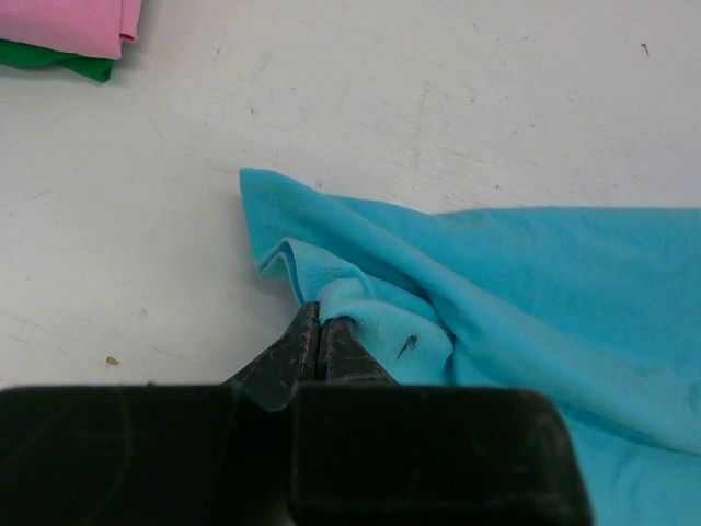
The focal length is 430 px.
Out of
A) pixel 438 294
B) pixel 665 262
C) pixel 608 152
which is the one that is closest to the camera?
pixel 438 294

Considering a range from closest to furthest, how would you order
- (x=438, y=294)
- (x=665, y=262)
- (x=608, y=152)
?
(x=438, y=294) → (x=665, y=262) → (x=608, y=152)

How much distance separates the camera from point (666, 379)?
0.24 metres

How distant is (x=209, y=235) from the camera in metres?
0.25

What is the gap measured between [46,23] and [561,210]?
1.011 ft

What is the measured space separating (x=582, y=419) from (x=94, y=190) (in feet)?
1.01

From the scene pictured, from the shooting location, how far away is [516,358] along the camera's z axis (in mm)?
213

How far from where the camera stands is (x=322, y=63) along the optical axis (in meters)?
0.28

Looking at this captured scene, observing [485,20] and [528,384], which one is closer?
[528,384]

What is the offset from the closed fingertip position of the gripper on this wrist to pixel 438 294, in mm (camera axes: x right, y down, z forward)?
(54, -3, 69)

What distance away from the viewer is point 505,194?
272 mm

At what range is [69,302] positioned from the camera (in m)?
0.24

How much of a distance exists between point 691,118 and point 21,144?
1.442ft

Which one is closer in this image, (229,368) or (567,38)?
(229,368)

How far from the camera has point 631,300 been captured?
246 millimetres

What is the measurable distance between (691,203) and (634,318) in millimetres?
102

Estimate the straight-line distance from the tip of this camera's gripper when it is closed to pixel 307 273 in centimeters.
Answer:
4.6

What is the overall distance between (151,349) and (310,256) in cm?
10.9

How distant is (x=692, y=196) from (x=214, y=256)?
31.2cm

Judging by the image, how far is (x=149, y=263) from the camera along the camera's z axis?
0.24 meters

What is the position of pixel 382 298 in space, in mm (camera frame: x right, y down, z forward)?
(21, 16, 222)

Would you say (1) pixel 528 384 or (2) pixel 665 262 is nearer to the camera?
(1) pixel 528 384

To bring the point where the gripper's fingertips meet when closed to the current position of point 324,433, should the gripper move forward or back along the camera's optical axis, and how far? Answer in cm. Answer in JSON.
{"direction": "back", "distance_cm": 11.5}

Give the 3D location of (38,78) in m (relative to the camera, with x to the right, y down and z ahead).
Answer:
(-0.190, -0.118, 0.266)

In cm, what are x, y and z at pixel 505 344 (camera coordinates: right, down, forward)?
(8.1, 3.8, 21.2)

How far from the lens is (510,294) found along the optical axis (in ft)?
0.78

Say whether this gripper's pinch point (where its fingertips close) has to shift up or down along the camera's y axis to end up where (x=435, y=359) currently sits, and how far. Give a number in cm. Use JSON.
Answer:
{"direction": "down", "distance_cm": 3.0}
